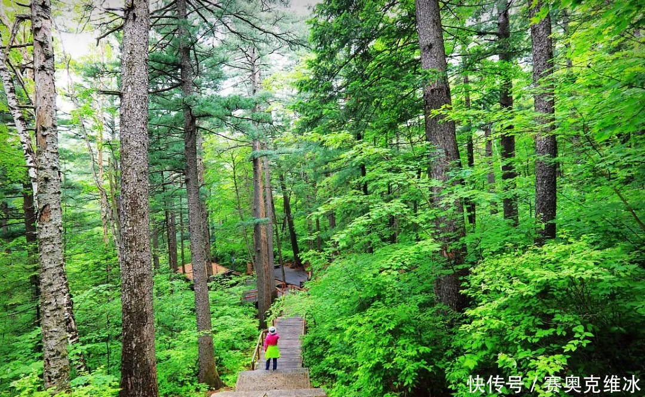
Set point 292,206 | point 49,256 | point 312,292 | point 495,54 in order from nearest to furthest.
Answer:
point 49,256, point 495,54, point 312,292, point 292,206

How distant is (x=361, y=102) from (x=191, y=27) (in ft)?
17.1

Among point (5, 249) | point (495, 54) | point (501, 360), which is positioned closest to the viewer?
point (501, 360)

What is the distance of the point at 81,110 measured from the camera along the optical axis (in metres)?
8.29

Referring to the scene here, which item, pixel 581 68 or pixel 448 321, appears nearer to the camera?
pixel 581 68

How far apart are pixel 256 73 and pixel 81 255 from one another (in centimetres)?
1162

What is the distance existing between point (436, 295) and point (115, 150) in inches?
490

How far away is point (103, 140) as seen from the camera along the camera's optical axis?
1372 cm

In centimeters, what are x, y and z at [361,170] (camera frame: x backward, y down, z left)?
(-1004, -100, -139)

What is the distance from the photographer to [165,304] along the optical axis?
32.2 ft

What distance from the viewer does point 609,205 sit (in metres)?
3.81

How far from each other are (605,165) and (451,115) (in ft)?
6.81

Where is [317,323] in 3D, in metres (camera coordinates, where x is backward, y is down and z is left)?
(-10.50, 4.64, 0.19)

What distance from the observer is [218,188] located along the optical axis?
22.7 meters

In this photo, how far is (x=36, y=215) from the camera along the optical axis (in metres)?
4.71

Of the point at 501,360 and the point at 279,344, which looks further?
the point at 279,344

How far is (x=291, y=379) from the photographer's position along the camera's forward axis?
8250mm

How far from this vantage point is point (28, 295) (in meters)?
8.54

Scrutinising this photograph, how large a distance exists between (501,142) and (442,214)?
6.53 metres

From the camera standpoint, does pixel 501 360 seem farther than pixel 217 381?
No

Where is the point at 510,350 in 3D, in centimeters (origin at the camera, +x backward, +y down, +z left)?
(-364, 197, -243)

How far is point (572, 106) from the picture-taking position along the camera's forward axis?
3871 millimetres

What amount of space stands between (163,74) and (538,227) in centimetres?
996
